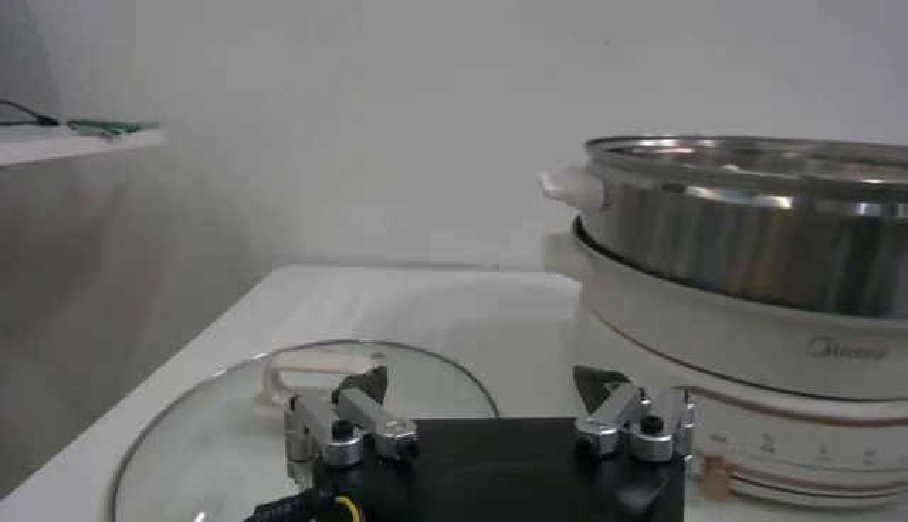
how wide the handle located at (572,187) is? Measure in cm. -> Approximately 4.6 cm
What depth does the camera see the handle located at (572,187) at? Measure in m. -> Approximately 0.354 m
